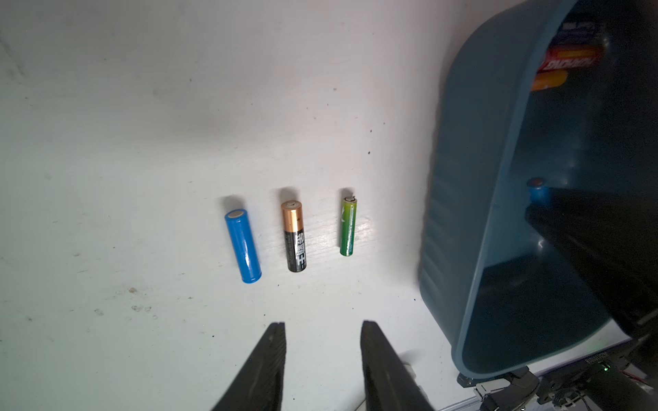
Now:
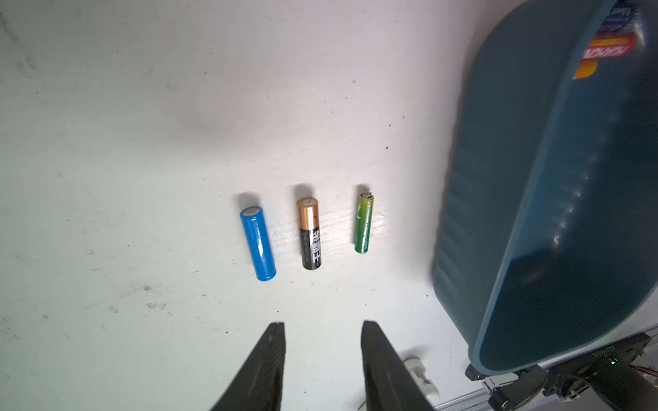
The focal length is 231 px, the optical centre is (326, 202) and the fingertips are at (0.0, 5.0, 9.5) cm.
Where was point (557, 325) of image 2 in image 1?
[541, 328]
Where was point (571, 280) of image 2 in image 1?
[555, 283]
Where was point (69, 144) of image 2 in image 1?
[56, 147]
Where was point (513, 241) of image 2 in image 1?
[487, 241]
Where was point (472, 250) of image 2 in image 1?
[451, 252]
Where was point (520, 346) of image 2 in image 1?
[504, 348]
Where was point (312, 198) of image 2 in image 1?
[296, 201]
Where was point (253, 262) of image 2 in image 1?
[238, 264]
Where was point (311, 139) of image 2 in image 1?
[294, 144]
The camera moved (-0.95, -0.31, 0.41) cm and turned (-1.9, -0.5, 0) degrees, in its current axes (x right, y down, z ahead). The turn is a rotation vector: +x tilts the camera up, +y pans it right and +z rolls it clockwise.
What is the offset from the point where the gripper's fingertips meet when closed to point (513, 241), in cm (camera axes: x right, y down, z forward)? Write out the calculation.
Same point in image 1: (487, 241)
Lens distortion: small
Without the rotation = (487, 241) rotated by (1.9, 0.5, 0) degrees = (489, 233)
Disparity in x = 489 - 513 = -24 px
Pixels from centre = 489 - 326 = 163 px
Depth = (focal length * move right - pixels from centre * move ahead) / disparity = (231 * (-0.95) - 163 * 0.41) / (-24) = (-219.45 - 66.83) / (-24) = -286.28 / (-24) = 11.9 cm
Right of the camera = (x - centre x) * depth / focal length = (513 - 326) * 11.9 / 231 = 9.6 cm
Down from the camera = (y - centre y) * depth / focal length = (241 - 202) * 11.9 / 231 = 2.0 cm
Offset = (right, down, depth) - fingertips = (9.6, 2.0, 11.9) - (0.0, 5.0, 9.5) = (9.6, -3.0, 2.4) cm
Between the fingers? no
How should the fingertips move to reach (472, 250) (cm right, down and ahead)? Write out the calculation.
Same point in image 1: (451, 252)
Lens distortion: small
Without the rotation = (451, 252) rotated by (1.9, 0.5, 0) degrees = (453, 244)
Disparity in x = 453 - 472 = -19 px
Pixels from centre = 453 - 326 = 127 px
Depth = (focal length * move right - pixels from centre * move ahead) / disparity = (231 * (-0.95) - 127 * 0.41) / (-19) = (-219.45 - 52.07) / (-19) = -271.52 / (-19) = 14.3 cm
Right of the camera ≈ 9.1 cm
Down from the camera ≈ 2.8 cm
Offset = (right, down, depth) - fingertips = (9.1, 2.8, 14.3) - (0.0, 5.0, 9.5) = (9.1, -2.2, 4.8) cm
Between the fingers? no
